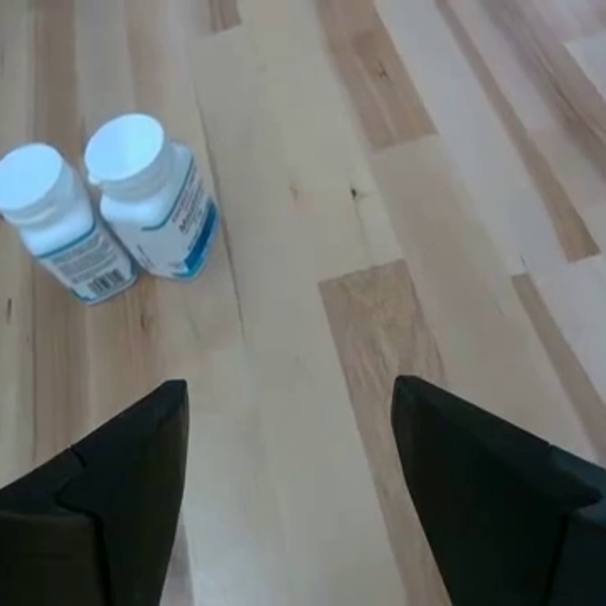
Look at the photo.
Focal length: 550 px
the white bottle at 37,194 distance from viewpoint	9.7 in.
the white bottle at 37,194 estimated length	3.5 in.
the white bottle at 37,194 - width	1.5 in.
